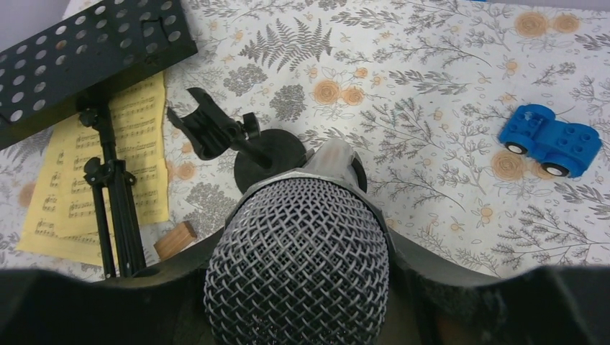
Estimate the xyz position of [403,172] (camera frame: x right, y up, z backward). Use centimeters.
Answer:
(12.8, 0.5, -41.5)

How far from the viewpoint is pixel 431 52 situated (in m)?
0.44

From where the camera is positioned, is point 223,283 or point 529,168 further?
point 529,168

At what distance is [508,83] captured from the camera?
1.344ft

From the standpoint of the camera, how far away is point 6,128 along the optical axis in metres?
0.47

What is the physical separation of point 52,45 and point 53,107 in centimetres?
20.1

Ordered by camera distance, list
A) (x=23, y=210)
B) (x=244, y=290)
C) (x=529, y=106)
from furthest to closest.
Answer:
1. (x=23, y=210)
2. (x=529, y=106)
3. (x=244, y=290)

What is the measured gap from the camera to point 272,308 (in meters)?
0.07

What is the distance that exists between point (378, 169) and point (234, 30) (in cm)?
34.4

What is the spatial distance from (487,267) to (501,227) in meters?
0.05

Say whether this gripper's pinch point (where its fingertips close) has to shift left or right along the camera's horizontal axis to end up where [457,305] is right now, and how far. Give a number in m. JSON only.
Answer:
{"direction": "right", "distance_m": 0.023}

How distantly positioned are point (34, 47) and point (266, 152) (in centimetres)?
52.8

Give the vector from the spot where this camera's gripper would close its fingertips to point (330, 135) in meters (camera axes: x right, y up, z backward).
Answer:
(0.033, 0.077, -0.301)

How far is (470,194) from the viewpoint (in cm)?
39.0

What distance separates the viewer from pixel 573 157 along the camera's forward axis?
341 mm

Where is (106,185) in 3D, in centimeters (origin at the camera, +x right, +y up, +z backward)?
(-30.3, -1.5, -46.5)

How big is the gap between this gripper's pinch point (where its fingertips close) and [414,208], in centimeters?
28.9

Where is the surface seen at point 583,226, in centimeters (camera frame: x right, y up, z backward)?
(31.8, -5.9, -35.5)

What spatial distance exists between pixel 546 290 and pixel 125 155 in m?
0.60

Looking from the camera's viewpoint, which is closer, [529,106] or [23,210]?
[529,106]

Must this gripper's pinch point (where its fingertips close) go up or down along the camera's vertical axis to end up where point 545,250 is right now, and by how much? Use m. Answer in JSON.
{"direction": "down", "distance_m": 0.069}

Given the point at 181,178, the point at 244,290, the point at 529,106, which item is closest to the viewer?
the point at 244,290

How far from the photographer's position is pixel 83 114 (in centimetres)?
48.0

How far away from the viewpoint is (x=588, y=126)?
348mm

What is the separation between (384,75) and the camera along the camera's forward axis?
0.45 m

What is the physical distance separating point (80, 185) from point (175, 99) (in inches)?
8.68

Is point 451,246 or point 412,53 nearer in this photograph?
point 451,246
